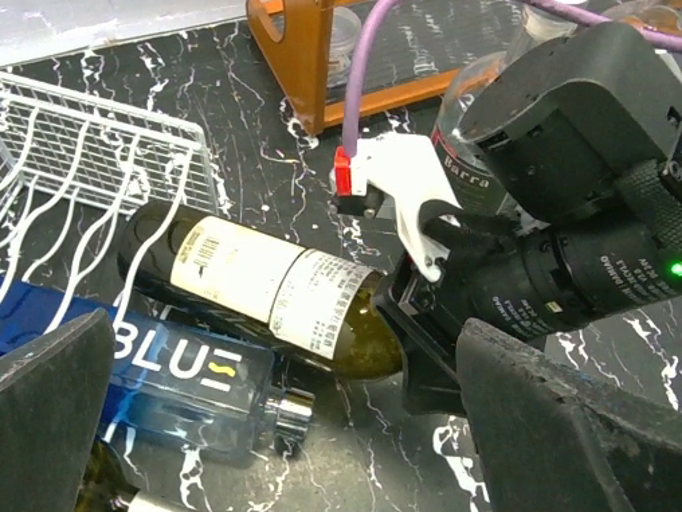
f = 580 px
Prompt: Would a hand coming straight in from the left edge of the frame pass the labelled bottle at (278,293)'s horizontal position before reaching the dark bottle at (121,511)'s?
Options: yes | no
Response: no

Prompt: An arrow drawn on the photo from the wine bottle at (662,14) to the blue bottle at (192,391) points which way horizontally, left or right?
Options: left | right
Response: left

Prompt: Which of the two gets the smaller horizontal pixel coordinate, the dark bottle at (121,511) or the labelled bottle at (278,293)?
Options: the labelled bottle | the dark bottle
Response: the dark bottle

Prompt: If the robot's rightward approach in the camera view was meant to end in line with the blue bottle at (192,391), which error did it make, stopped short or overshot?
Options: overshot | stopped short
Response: overshot

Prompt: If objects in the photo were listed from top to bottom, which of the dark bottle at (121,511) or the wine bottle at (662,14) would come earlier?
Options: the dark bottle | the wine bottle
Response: the wine bottle

